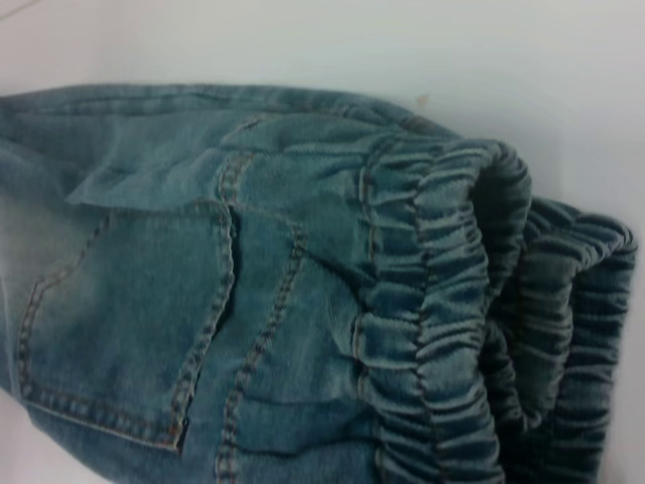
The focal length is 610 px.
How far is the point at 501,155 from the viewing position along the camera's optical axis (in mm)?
180

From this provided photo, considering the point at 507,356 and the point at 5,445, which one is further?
the point at 5,445

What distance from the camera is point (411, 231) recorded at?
18.2 cm

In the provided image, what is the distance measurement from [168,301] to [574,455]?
7.37 inches

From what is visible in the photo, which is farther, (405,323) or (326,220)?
(326,220)

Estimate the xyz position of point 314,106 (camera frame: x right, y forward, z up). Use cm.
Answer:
(-0.6, 28.3, 6.4)

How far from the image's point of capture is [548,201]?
21.2cm

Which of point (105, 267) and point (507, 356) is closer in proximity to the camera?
point (507, 356)

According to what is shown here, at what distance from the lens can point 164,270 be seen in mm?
299

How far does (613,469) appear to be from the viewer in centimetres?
19.6

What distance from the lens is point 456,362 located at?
172 mm

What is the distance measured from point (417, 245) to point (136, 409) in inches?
6.73

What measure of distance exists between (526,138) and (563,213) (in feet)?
0.124

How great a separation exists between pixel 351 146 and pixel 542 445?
0.120m

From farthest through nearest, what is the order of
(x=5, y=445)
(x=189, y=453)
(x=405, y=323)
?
(x=5, y=445), (x=189, y=453), (x=405, y=323)

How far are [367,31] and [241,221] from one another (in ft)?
0.342

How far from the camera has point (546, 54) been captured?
0.760 ft

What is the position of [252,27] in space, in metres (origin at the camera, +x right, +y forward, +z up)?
(-0.040, 0.324, 0.114)

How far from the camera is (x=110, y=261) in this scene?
324mm

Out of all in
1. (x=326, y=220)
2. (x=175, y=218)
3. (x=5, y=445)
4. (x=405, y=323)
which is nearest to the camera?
(x=405, y=323)

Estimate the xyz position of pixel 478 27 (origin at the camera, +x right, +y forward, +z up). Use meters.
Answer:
(0.061, 0.250, 0.088)

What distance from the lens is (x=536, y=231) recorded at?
205mm

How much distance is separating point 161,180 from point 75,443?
0.469ft
